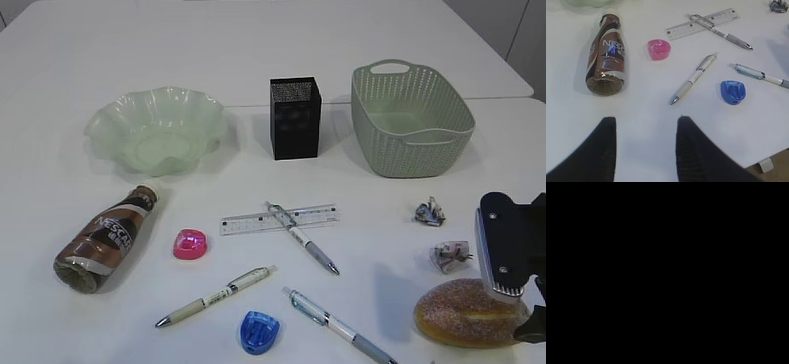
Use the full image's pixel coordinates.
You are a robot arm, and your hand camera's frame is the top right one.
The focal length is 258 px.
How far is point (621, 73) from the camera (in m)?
0.38
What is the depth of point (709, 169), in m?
0.08
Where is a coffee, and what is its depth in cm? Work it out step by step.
Position in the image: (607, 55)
Endpoints: (589, 55), (624, 55)
Apparent size = 624 − 589 = 35 px
Physical size ≈ 5.4 cm
Depth = focal length × physical size / apparent size = 258 × 5.4 / 35 = 39.8 cm
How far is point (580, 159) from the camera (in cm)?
8.2
